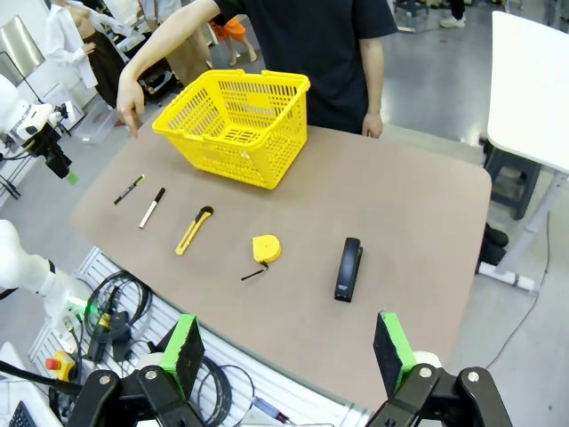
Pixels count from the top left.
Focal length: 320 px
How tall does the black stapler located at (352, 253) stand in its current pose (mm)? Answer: 55
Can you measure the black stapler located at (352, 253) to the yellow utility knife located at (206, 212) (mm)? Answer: 387
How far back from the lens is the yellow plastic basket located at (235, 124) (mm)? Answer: 957
